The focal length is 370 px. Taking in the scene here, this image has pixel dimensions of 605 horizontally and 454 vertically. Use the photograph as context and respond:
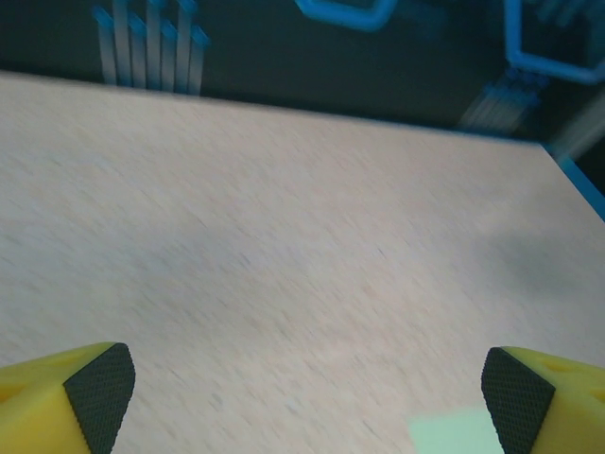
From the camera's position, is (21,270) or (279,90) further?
(279,90)

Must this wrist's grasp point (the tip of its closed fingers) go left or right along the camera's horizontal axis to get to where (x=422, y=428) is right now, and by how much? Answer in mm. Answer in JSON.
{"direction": "right", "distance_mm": 111}

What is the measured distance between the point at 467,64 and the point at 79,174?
602 millimetres

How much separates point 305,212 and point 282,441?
0.835ft

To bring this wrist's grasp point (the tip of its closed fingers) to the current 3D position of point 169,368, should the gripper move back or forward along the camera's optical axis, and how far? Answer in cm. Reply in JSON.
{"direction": "forward", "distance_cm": 21.6}

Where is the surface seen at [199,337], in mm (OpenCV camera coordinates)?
(-93, 100, 332)

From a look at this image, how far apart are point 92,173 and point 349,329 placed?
0.327 m

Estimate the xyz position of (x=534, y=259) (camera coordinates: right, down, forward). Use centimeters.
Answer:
(34.5, 4.9, 54.2)

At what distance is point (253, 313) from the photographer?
362 mm

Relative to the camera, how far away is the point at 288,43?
522 mm

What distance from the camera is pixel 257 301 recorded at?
0.370m

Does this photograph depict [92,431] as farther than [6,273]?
No

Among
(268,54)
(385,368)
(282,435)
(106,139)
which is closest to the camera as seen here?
(282,435)

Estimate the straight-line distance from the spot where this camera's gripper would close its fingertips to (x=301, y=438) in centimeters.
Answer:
25.7

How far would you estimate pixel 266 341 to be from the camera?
1.142ft

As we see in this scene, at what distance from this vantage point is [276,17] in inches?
19.24

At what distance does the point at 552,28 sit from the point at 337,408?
665mm

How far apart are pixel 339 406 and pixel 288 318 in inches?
3.67

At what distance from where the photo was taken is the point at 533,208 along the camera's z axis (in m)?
0.625

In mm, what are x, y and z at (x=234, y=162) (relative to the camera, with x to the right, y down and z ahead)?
(-88, -84, 481)

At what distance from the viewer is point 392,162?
22.99 inches

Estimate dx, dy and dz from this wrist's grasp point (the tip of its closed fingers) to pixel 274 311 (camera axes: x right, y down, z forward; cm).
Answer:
(-2.9, 5.1, 27.7)

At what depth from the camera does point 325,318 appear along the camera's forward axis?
1.254ft

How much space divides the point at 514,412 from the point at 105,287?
0.342 meters

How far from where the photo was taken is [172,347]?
12.60 inches

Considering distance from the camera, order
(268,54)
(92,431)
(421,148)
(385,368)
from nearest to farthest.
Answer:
(92,431) < (385,368) < (268,54) < (421,148)

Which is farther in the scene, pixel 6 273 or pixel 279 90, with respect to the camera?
pixel 279 90
